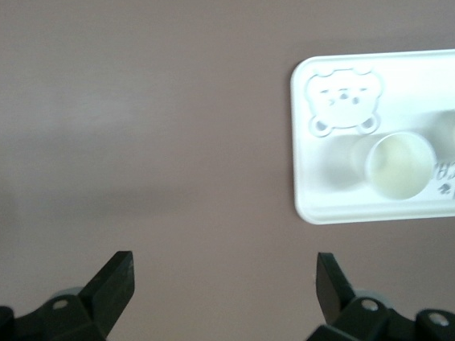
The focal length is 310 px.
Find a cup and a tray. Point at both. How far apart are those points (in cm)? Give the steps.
Cup: pixel (396, 163), depth ≈ 41.9 cm
Tray: pixel (417, 92), depth ≈ 40.9 cm
Difference in the image plane ≈ 9.8 cm
Depth difference = 41.9 - 40.9 = 1.0 cm
Straight-line distance = √(difference in the image plane² + depth difference²) = √(9.8² + 1.0²) = 9.9 cm
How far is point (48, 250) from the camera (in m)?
0.441
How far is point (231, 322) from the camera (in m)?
0.453
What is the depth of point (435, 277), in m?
0.443
